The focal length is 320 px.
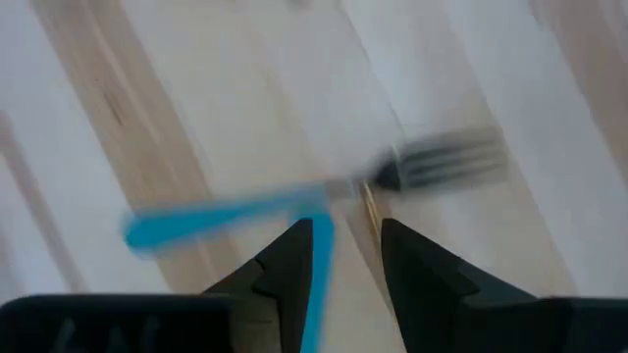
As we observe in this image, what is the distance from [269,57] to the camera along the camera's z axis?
0.506 ft

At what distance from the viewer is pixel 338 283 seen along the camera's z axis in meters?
0.157

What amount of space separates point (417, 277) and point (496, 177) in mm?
105

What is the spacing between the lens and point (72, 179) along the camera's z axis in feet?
0.505

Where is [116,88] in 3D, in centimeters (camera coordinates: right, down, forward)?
(-9.9, -4.3, 15.3)

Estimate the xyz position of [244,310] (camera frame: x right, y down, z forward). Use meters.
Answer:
(-0.010, 0.017, 0.040)

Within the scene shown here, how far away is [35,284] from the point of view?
6.09 inches

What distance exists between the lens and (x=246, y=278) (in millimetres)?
65

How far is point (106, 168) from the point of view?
0.154 metres

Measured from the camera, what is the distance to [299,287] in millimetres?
80

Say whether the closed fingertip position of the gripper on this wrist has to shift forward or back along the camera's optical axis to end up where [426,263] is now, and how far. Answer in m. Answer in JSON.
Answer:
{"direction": "back", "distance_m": 0.037}

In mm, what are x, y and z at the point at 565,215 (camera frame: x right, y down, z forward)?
(123, 19, 157)

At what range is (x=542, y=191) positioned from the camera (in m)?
0.157

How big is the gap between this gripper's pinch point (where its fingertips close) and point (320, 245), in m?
0.050

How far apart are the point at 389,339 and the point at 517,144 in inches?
4.57

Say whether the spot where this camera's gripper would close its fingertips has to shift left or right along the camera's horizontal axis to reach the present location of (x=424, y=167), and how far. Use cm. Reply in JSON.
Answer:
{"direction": "right", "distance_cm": 4.0}

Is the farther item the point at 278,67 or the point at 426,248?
the point at 278,67

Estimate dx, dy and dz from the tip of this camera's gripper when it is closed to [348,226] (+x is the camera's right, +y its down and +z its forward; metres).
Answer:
(0.004, 0.006, 0.047)

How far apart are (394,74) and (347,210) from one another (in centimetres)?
7.0

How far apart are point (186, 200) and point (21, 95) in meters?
0.095

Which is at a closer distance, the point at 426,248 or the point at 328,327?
the point at 426,248

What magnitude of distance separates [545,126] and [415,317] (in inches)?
5.20

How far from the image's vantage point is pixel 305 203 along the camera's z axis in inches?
6.12

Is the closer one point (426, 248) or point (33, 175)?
point (426, 248)

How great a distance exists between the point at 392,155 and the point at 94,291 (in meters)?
0.161
